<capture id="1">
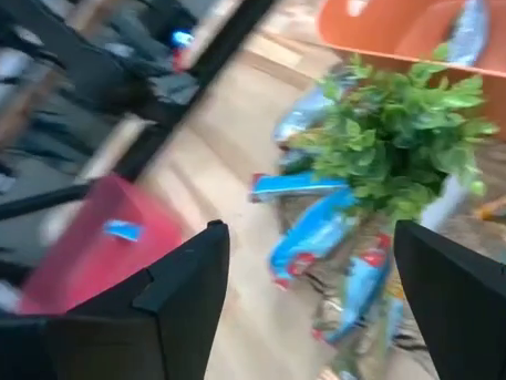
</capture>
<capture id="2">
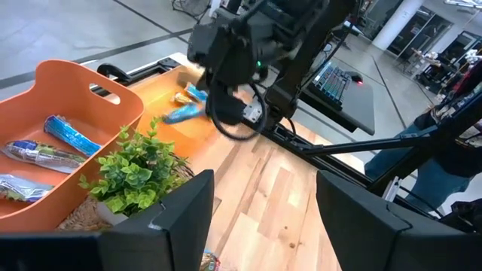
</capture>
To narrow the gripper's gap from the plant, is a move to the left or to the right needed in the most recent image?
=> Left.
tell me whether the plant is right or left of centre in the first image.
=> Right.
